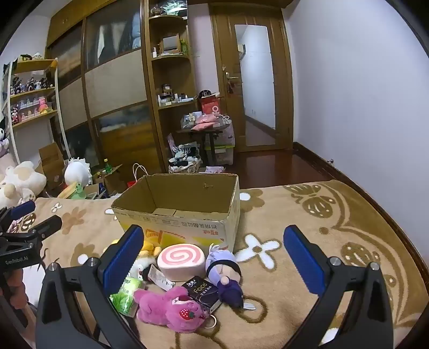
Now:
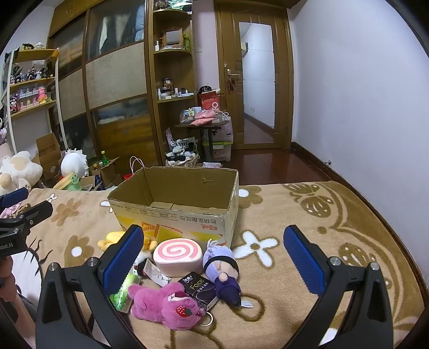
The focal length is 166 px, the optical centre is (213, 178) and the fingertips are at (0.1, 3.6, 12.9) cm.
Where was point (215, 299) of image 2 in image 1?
[218, 302]
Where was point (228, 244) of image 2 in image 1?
[230, 248]
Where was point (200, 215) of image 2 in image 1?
[201, 221]
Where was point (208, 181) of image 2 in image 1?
[209, 186]
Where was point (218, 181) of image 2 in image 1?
[219, 186]
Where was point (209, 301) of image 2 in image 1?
[212, 304]
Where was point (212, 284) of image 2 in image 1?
[215, 288]
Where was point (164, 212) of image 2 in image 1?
[166, 219]
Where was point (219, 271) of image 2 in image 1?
[221, 275]
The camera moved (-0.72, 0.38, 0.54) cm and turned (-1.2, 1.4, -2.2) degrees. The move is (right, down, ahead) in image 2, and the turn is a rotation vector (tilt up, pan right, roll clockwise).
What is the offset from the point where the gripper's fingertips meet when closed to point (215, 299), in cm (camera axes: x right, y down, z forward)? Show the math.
Same point in image 1: (218, 302)
Lens distortion: too large to triangulate
Estimated depth ≈ 19.3 cm
Right of the camera ≈ 0.3 cm
Down from the camera ≈ 17.6 cm
Offset = (right, down, depth) - fingertips = (0.3, 17.6, 19.3) - (0.1, 3.6, 12.9) = (0.2, 14.0, 6.4) cm
Would the fingertips close on that exact spot? no
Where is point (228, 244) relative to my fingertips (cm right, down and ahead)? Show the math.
Same point in image 1: (230, 248)
Lens distortion: small
Corrected for the turn = (230, 248) rotated by (1.2, -1.4, 2.2) degrees = (223, 244)
Disparity in x = 223 - 228 = -5 px, too small to triangulate
Estimated depth ≈ 27.9 cm
Right of the camera ≈ 2.7 cm
Down from the camera ≈ 11.7 cm
Offset = (right, down, depth) - fingertips = (2.7, 11.7, 27.9) - (0.1, 3.6, 12.9) = (2.6, 8.1, 15.0) cm
Would the fingertips close on that exact spot? no
